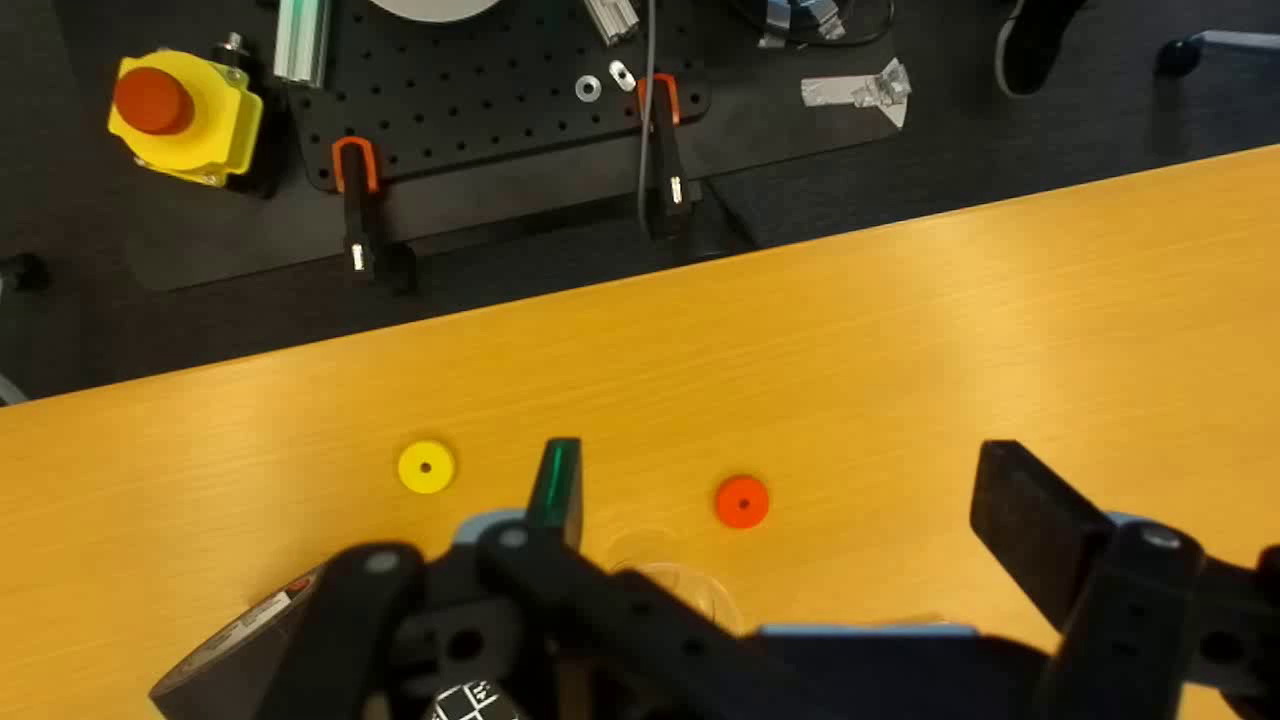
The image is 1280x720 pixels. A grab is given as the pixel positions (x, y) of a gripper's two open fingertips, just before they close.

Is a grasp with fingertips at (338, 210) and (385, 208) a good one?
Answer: Yes

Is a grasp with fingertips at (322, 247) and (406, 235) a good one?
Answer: Yes

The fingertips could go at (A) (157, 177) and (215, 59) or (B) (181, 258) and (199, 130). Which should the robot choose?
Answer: A

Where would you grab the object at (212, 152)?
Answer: [[161, 179], [212, 57]]

